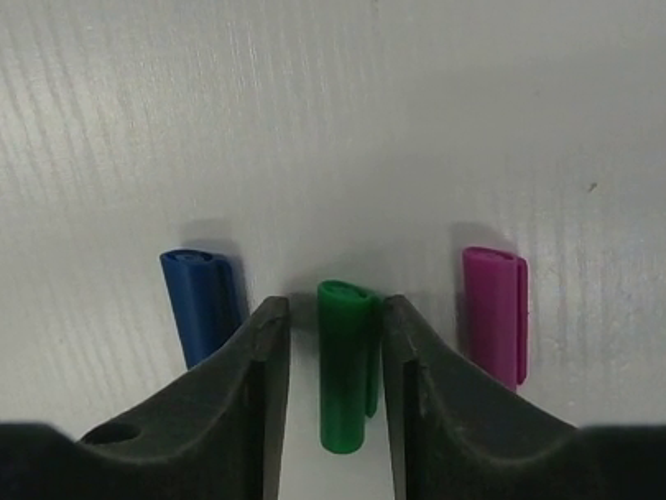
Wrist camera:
- Any idea how far the magenta cap located at (494, 311) is from the tabletop located at (296, 2)?
- 77 millimeters
- Find the distance between the magenta cap located at (494, 311) and the camera.
- 140 millimeters
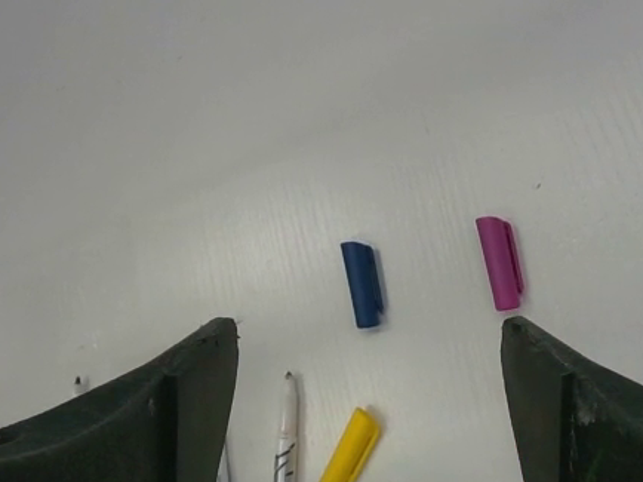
- Any idea how far the yellow cap located at (350, 451) is from the blue cap located at (363, 284)?
- 77 millimeters
- Find the distance between the yellow cap located at (350, 451) and the camera.
- 259 millimeters
